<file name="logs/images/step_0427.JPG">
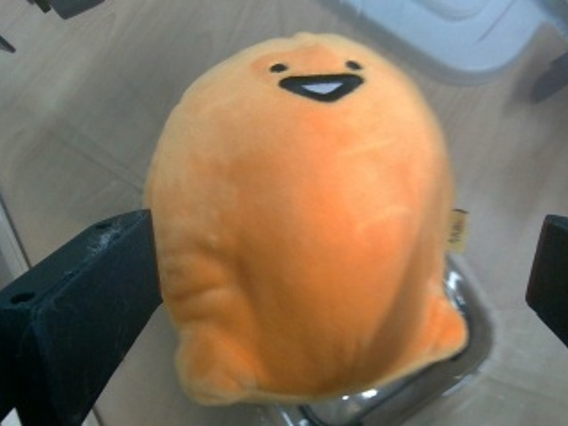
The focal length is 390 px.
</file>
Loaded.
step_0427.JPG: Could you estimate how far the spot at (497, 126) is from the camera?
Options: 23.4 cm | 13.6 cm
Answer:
23.4 cm
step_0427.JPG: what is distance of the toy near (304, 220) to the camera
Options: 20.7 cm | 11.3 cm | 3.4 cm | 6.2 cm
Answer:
11.3 cm
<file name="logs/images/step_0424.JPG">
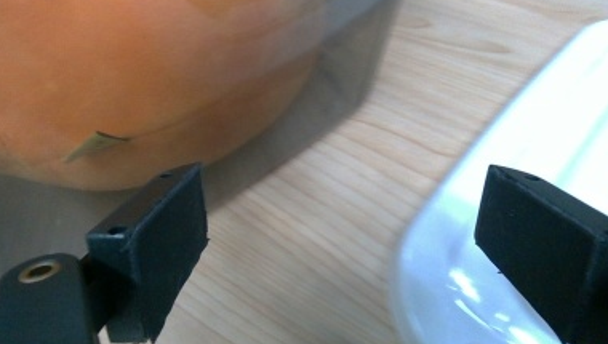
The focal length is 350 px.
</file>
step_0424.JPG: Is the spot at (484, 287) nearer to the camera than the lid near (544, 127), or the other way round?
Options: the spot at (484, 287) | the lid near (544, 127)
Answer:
the spot at (484, 287)
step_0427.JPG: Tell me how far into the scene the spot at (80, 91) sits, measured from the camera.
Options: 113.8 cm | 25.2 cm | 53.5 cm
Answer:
25.2 cm
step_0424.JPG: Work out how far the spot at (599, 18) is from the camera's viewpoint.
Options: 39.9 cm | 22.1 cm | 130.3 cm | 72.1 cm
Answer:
22.1 cm
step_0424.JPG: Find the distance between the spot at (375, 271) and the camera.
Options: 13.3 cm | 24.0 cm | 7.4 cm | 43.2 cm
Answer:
13.3 cm
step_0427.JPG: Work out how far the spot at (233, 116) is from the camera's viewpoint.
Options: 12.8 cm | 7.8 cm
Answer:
12.8 cm
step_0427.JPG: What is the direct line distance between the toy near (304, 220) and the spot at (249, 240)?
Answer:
1.9 cm
